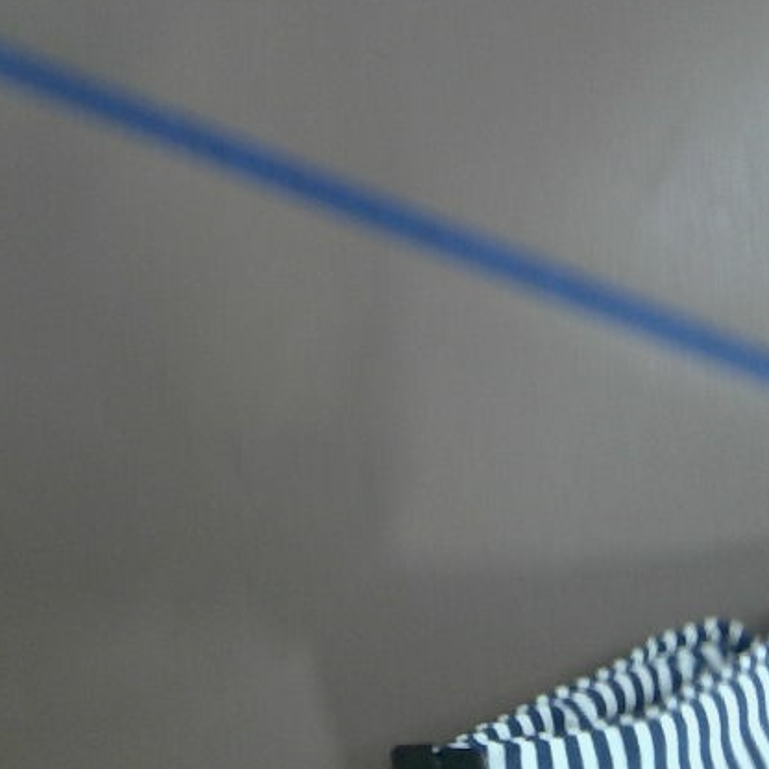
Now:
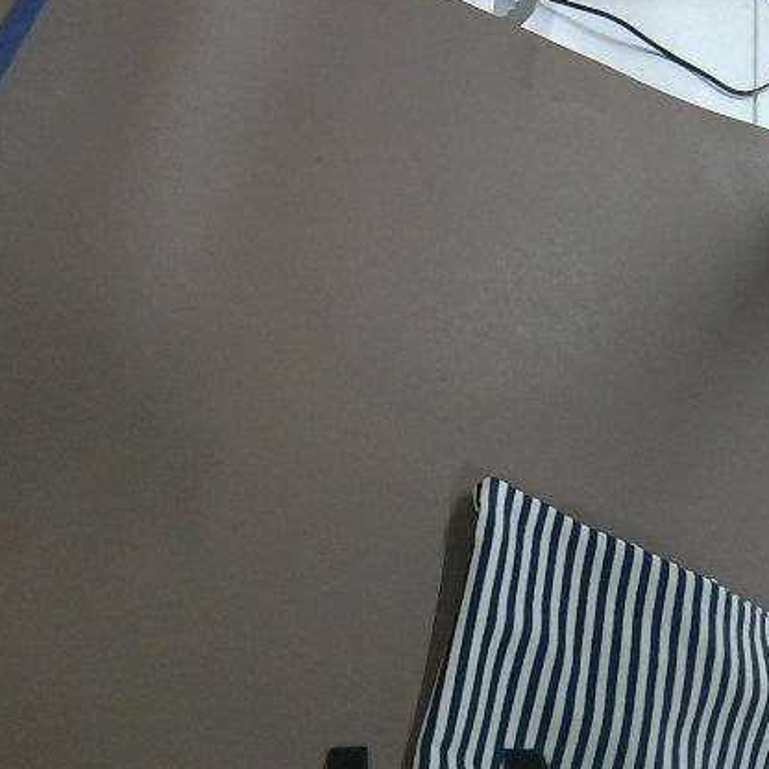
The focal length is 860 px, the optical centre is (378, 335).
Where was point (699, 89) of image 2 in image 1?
out of view
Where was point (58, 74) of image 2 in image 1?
out of view
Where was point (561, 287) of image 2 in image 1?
out of view
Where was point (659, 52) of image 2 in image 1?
out of view
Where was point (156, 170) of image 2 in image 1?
out of view
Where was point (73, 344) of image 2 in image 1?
out of view
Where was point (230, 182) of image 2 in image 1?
out of view
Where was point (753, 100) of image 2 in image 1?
out of view
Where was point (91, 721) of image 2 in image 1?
out of view
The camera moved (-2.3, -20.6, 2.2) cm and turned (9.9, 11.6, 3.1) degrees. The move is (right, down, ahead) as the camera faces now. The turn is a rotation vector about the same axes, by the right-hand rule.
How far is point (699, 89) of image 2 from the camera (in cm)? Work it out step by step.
Same point in image 1: out of view, so can't triangulate
Depth by eye ≈ 59.9 cm
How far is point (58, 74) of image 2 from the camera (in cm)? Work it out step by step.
Same point in image 1: out of view, so can't triangulate
Depth by eye ≈ 31.4 cm
